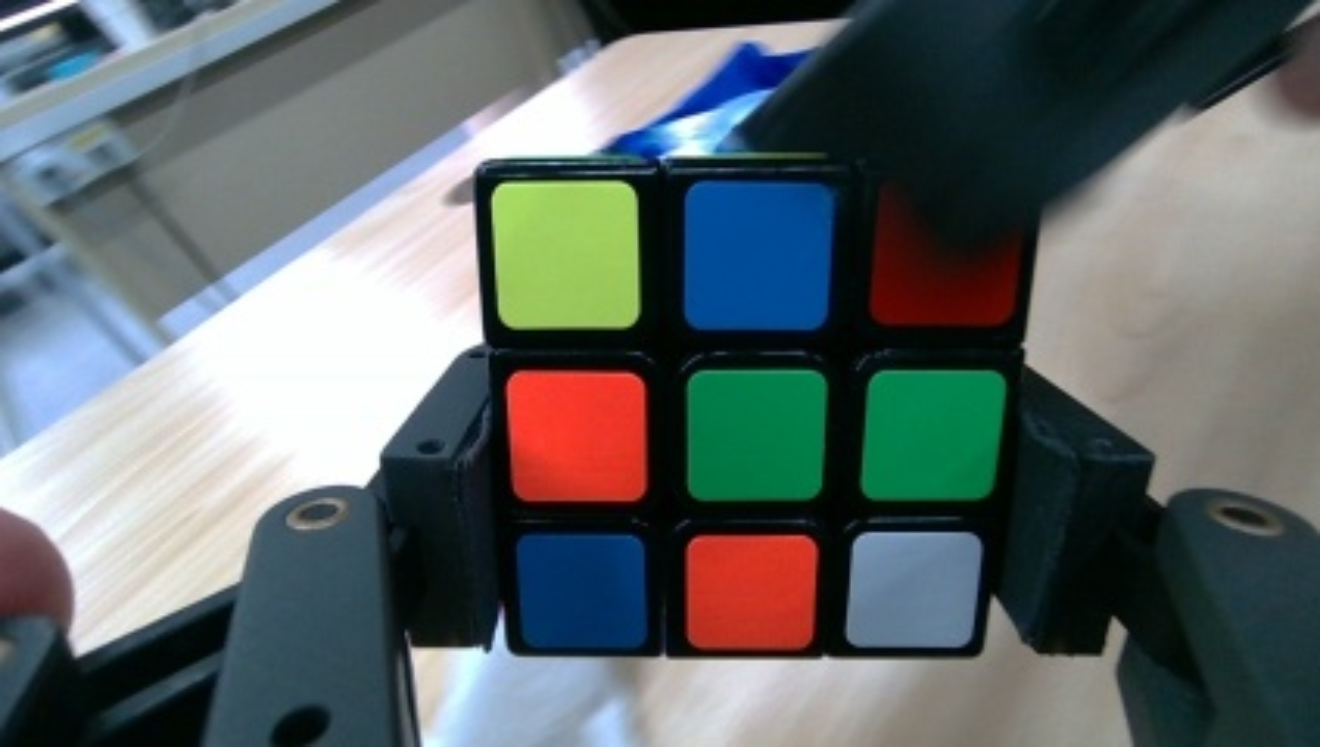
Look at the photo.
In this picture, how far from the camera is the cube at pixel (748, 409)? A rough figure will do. Maybe 0.08 m.
